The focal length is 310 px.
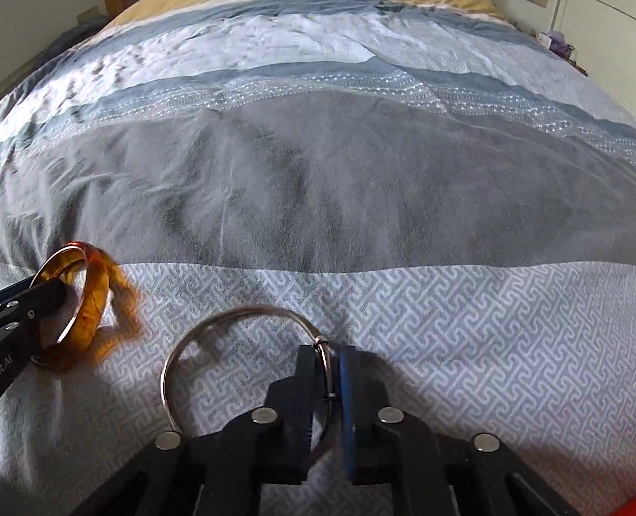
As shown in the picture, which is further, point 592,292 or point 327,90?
point 327,90

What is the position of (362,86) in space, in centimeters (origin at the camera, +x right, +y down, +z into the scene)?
(3.6, -14.3, 22.8)

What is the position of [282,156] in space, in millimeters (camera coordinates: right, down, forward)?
(-20, -57, 167)

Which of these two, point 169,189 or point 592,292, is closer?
point 592,292

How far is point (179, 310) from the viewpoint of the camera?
0.12 m

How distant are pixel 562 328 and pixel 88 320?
20.5 cm

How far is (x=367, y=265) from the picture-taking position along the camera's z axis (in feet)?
0.40

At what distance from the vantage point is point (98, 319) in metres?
0.11

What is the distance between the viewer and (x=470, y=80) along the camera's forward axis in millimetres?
252

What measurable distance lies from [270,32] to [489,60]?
1.052 ft

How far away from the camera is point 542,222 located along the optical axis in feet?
0.43

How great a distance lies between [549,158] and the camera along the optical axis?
16.8cm

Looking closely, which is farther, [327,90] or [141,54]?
[141,54]

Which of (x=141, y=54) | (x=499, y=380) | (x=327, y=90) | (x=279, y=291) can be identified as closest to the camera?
(x=499, y=380)

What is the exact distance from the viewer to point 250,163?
0.17m

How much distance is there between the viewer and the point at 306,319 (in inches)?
4.35

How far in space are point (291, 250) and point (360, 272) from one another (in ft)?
0.10

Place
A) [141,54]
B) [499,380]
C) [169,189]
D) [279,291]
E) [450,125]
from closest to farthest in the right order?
[499,380] < [279,291] < [169,189] < [450,125] < [141,54]

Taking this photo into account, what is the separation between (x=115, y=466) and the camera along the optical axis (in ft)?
0.26

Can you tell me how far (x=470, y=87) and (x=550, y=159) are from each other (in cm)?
12.0

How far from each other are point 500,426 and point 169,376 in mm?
121

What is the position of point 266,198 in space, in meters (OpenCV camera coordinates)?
(-0.025, -0.029, 0.147)

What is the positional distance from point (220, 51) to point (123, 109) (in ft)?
0.55
